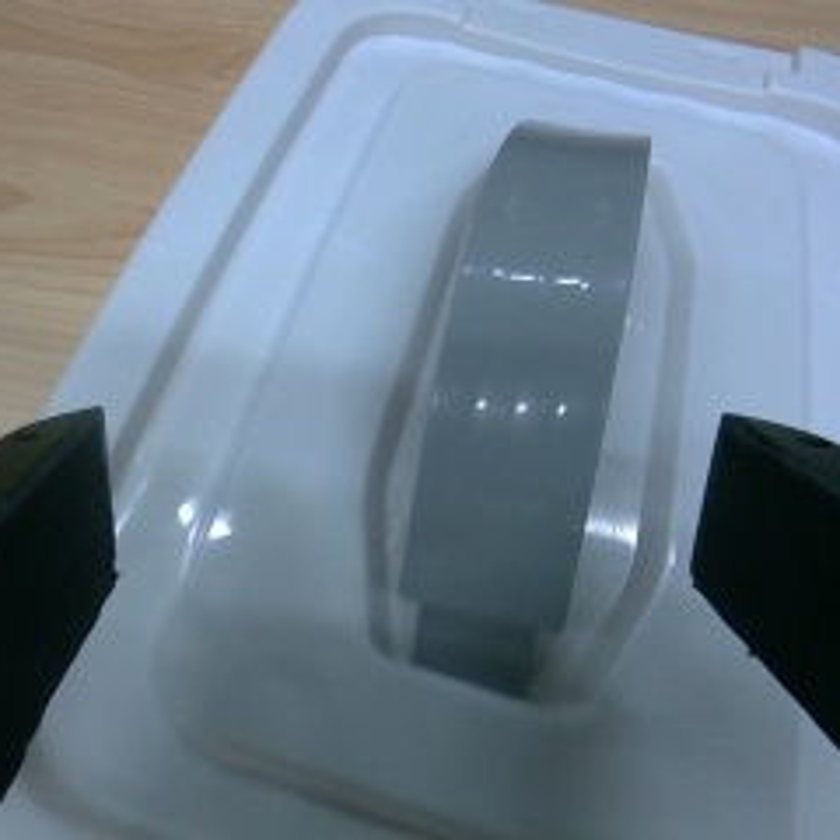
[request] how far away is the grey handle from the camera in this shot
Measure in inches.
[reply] 4.2 in
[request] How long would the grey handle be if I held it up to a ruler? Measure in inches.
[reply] 3.7 in
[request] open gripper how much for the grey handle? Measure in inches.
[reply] 0.9 in
